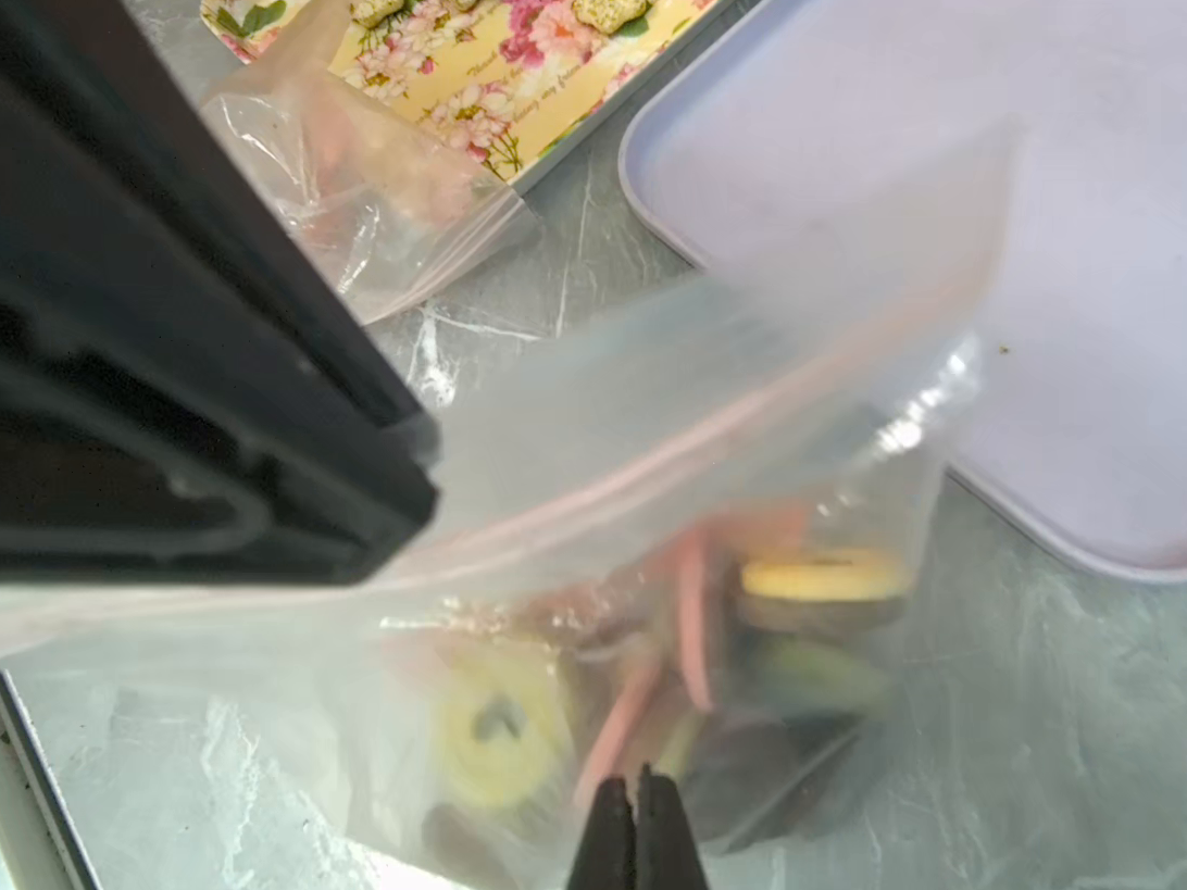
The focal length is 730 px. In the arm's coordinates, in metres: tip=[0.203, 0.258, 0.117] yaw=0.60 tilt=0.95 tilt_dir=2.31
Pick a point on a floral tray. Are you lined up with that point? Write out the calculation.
Floral tray: pixel (503, 74)
Going straight down, the gripper lands at: (712, 812)
Error right in the picture ≈ -0.078 m
Error up in the picture ≈ 0.254 m
Picture right, in the arm's axes = (cos(yaw), sin(yaw)) = (cos(0.60), sin(0.60)) = (0.825, 0.565)
Picture up, in the arm's axes = (-sin(yaw), cos(yaw)) = (-0.565, 0.825)
Move = error right · picture right + error up · picture up = -0.078 · (0.825, 0.565) + 0.254 · (-0.565, 0.825) = (-0.208, 0.165) m
Target = tip + move = (0.203, 0.258) + (-0.208, 0.165) = (-0.005, 0.423) m
Distance to move = √((-0.208)² + 0.165²) = 0.265 m
Lined up (within 0.02 m)? 0.265 ≥ 0.02, so no
